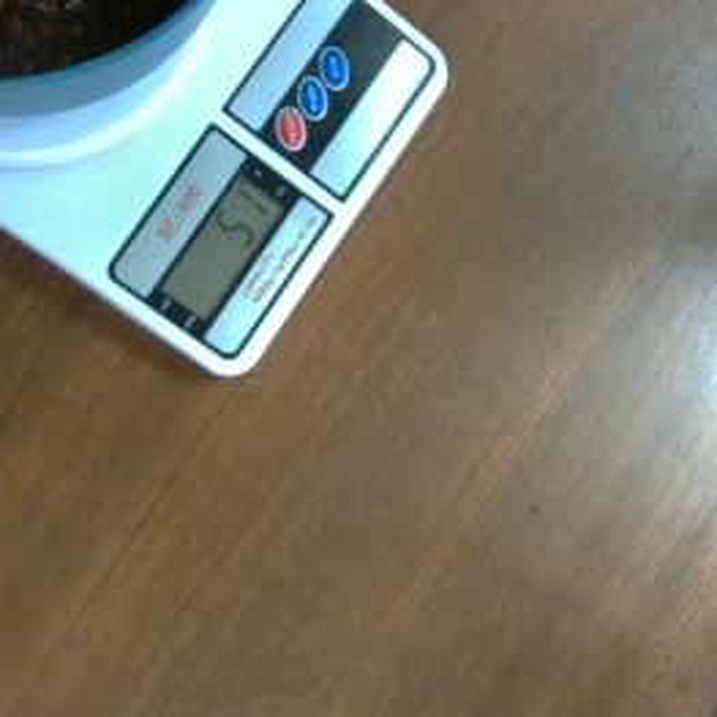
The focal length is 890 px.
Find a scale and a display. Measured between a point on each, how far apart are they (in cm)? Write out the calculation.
Scale: pixel (184, 189), depth: about 31.8 cm
Display: pixel (238, 224), depth: about 32.4 cm
Gap across the image: about 2.2 cm
Depth gap = 32.4 - 31.8 = 0.6 cm
Straight-line distance = sqrt(gap across the image^2 + depth gap^2) = sqrt(2.2^2 + 0.6^2) = 2.3 cm
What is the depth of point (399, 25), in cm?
33.7
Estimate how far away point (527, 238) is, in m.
0.359
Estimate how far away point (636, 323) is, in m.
0.364
